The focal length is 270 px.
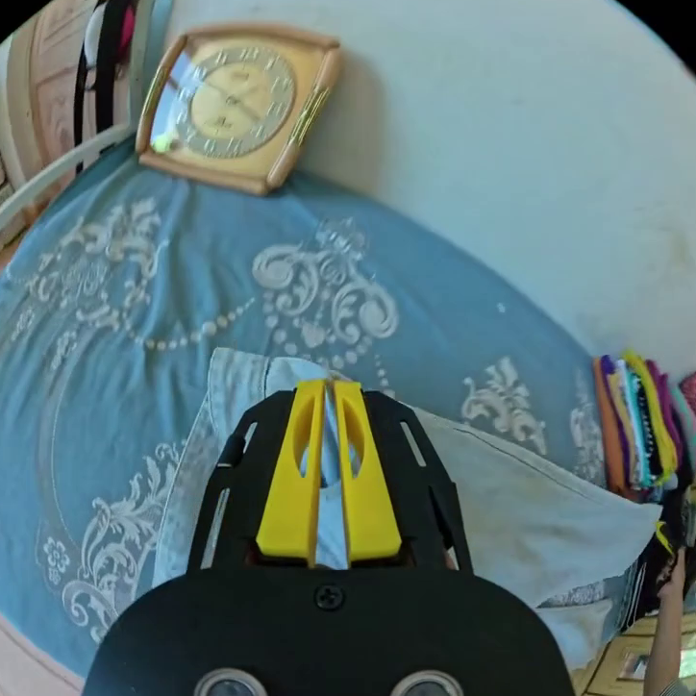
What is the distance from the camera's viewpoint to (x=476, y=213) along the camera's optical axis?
0.66m

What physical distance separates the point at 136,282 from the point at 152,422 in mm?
247

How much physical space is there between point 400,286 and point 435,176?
1.123ft

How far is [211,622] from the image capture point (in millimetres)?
30

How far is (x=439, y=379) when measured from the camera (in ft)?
1.57

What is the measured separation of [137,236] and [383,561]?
610mm

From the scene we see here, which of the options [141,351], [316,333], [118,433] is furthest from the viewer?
[316,333]

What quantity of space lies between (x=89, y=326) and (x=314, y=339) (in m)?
0.37

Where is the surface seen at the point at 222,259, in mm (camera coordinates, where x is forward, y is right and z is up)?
(441, -217, 164)

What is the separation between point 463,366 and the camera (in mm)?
517

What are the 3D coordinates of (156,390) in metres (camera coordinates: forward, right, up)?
(0.302, -0.255, -0.048)

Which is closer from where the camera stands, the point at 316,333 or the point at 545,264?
the point at 316,333

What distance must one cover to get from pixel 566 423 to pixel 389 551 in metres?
0.81

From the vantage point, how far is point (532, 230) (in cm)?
62.9

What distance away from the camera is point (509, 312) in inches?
26.93

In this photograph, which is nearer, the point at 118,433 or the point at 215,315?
the point at 118,433

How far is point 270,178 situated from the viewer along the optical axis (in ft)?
1.75

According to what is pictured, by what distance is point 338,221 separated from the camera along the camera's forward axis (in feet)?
1.96

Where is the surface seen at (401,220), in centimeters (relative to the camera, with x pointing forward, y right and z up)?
(69.4, 14.5, 34.5)

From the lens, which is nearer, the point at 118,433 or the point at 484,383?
the point at 118,433

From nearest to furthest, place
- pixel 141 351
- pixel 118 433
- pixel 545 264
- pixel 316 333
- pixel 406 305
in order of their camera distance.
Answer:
pixel 118 433, pixel 141 351, pixel 316 333, pixel 406 305, pixel 545 264

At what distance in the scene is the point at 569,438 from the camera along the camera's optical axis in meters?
0.57

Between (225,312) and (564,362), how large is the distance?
3.105ft
